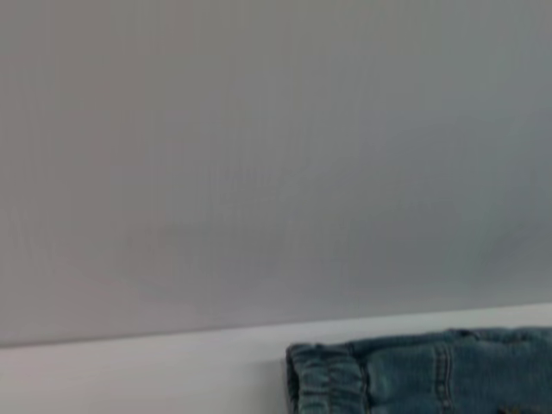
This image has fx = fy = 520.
Input: Could you estimate how far the point at column 480, row 373 is from the camera? No need to be exact.
Output: 33 centimeters
Input: is the camera less than 50 centimeters away from the point at column 472, row 335
(yes/no)
Output: yes
Input: Is the point at column 22, row 315 or the point at column 163, row 171 the nearer one?
Output: the point at column 163, row 171
Input: Pick the nearer of the point at column 191, row 167 and the point at column 402, row 228.
Output: the point at column 191, row 167
Input: How far is the point at column 360, row 173 from the point at column 22, row 315? No need to be exact.
Output: 23 centimeters
Input: Is the point at column 360, row 173 more distant from the camera than 20 centimeters? (yes/no)
Output: yes
